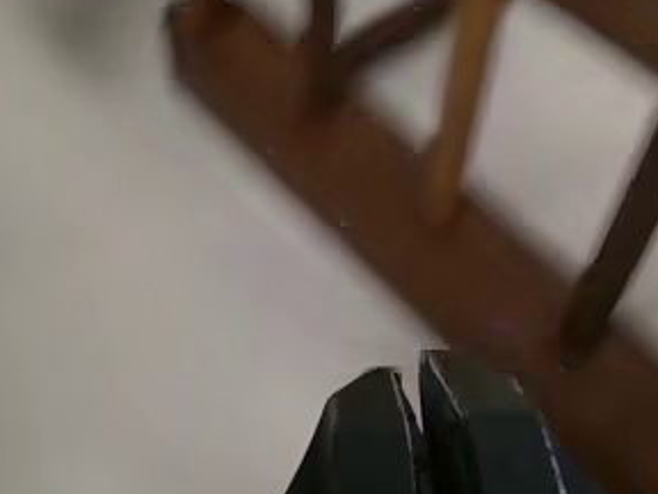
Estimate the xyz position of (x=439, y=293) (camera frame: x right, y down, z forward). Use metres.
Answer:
(0.022, 0.009, 0.178)

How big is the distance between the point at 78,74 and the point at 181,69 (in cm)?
2.7

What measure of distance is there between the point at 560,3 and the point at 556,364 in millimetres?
121

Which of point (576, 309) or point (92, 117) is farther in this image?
point (92, 117)

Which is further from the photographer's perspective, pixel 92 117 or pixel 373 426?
pixel 92 117

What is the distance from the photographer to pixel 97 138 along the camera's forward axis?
21.4cm

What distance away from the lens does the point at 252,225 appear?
202mm

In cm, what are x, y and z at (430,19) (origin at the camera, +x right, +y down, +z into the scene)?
(2.6, -5.8, 23.6)

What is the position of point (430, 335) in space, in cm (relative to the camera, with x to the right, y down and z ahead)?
(2.1, 1.8, 18.7)

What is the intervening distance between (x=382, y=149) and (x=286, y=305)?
3.9 centimetres

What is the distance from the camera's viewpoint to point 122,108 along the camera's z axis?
0.220m

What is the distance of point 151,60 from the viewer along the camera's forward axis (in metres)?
0.229

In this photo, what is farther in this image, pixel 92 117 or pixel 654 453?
pixel 92 117

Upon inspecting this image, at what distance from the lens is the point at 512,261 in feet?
0.588

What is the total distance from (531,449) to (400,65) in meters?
0.171

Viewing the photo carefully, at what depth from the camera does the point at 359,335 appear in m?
0.187

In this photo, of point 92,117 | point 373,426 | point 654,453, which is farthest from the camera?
point 92,117

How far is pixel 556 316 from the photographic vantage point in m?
0.171

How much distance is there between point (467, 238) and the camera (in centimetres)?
18.3

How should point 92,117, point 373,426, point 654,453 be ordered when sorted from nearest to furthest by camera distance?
point 373,426, point 654,453, point 92,117

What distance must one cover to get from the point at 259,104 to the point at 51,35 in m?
0.065

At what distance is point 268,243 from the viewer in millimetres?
200
